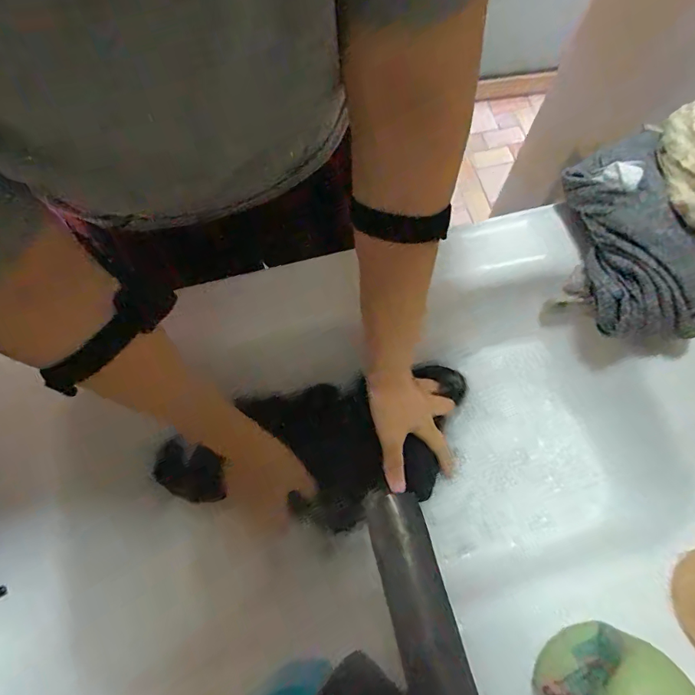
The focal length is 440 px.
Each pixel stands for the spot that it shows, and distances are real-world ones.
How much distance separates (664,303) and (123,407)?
0.52 metres

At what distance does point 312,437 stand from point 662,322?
1.149 feet

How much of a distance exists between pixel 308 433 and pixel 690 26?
544mm

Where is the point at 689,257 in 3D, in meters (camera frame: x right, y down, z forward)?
(0.295, -0.078, 0.373)

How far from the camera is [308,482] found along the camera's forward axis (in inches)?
17.76

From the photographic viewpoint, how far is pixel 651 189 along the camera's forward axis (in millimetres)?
402

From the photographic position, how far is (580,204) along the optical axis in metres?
0.45

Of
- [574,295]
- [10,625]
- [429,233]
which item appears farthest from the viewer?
[574,295]

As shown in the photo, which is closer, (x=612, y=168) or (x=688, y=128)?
(x=688, y=128)

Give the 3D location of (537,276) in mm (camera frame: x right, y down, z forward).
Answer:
(228, -86, 522)

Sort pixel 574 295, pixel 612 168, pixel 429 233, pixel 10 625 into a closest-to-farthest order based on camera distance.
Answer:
pixel 429 233
pixel 10 625
pixel 612 168
pixel 574 295

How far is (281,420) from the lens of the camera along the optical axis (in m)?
0.46

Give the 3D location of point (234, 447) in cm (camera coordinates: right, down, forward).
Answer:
(-11.7, 10.3, 45.4)

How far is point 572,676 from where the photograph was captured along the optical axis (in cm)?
32.4

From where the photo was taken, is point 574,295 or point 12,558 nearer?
point 12,558

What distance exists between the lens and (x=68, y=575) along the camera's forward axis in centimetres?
39.5

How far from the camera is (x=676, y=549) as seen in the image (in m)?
0.39

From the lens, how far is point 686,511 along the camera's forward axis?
15.77 inches

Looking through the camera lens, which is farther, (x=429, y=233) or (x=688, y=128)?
(x=688, y=128)

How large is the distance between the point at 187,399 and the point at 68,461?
120mm

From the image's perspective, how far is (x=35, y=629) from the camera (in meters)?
0.38

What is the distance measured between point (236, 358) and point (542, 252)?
37.5 cm

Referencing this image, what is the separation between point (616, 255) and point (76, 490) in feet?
1.84
